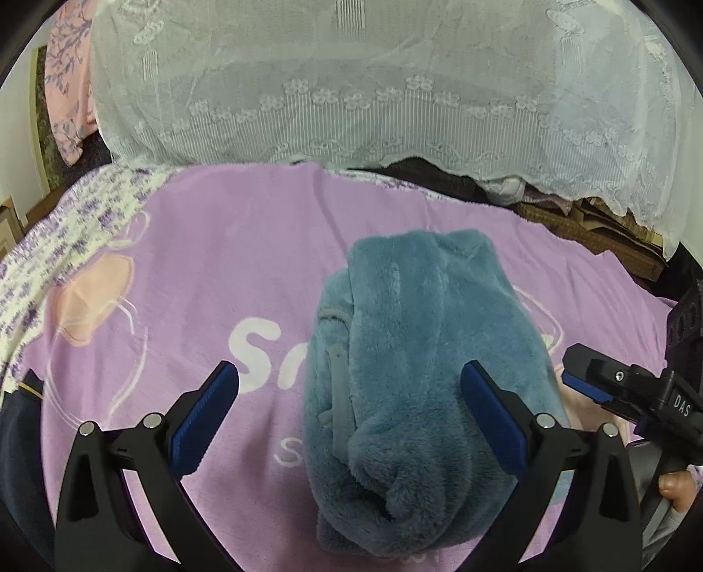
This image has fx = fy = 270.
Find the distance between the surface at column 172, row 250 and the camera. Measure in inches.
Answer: Approx. 11.0 in
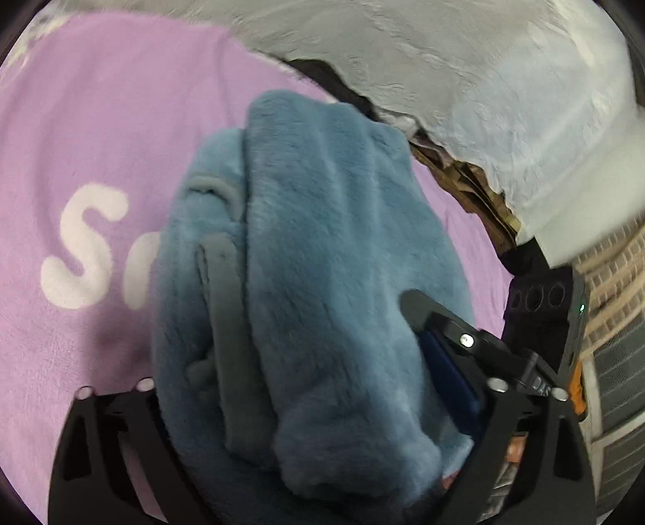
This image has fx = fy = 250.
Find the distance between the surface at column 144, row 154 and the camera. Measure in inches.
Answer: Approx. 4.6 in
